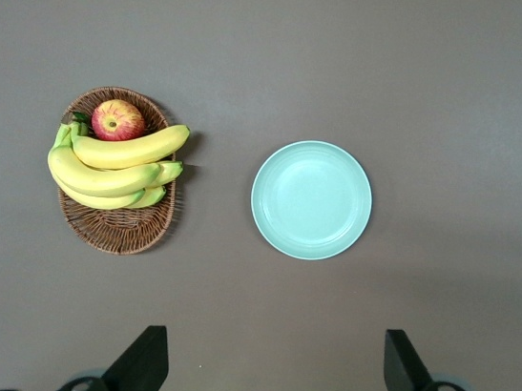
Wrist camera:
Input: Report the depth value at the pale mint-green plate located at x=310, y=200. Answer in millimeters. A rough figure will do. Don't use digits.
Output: six hundred thirty-two millimetres
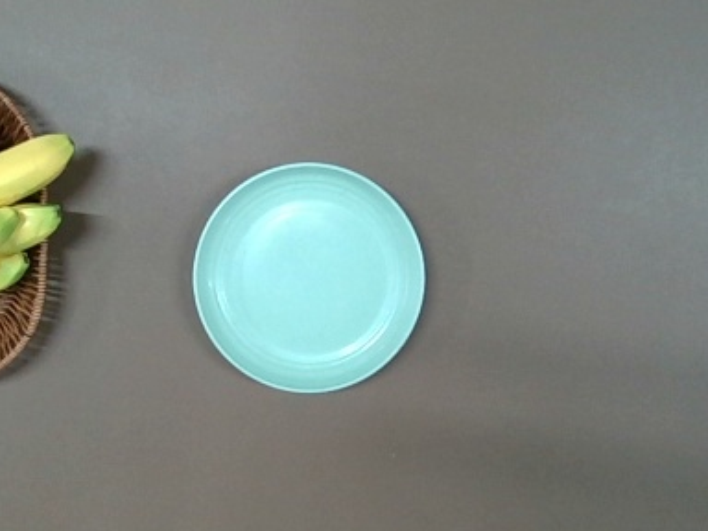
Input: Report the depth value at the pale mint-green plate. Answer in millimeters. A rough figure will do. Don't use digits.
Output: six hundred thirty-two millimetres
